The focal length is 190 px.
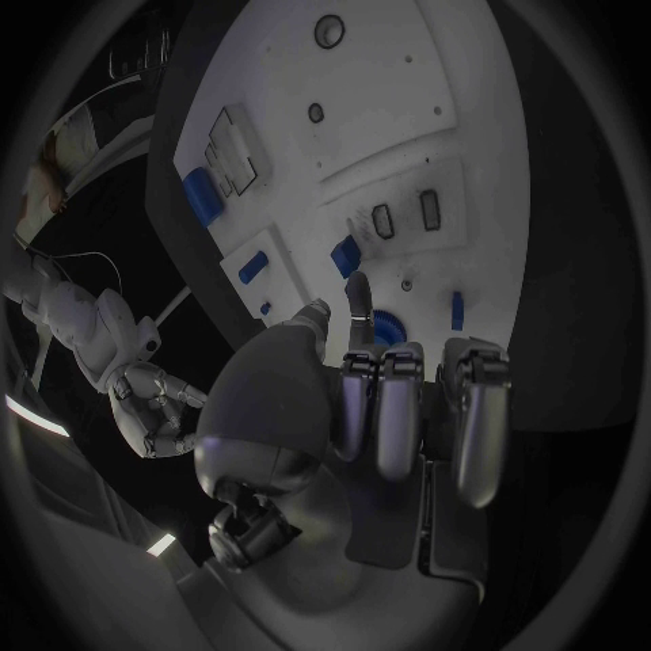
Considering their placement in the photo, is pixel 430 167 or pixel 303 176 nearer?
pixel 430 167

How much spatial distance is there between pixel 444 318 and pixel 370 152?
139 millimetres

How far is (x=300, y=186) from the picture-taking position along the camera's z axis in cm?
15.3

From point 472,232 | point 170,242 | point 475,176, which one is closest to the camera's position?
point 475,176

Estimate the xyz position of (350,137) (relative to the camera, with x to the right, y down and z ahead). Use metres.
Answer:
(0.016, -0.106, 0.103)

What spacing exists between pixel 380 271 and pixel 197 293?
0.534 metres

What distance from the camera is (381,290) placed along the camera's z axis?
18.5cm

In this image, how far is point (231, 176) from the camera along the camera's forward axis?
156mm

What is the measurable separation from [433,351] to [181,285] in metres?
1.526

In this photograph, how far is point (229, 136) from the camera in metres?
0.124

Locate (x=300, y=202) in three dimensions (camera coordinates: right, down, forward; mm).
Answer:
(-27, -96, 164)

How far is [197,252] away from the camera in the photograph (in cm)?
33.1

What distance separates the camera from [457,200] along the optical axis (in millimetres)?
95

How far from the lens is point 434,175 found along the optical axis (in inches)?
3.72

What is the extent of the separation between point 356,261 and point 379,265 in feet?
0.100

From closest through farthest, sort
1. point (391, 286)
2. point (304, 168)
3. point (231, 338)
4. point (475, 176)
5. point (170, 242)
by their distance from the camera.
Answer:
point (475, 176) → point (304, 168) → point (391, 286) → point (170, 242) → point (231, 338)

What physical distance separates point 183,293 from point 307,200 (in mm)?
1347

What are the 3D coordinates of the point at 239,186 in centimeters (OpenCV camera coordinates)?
(-9.1, -11.4, 15.6)

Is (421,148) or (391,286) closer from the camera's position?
(421,148)

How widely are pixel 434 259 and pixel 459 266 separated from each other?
2.2 cm

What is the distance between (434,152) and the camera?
91 mm

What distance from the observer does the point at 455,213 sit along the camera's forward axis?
101mm
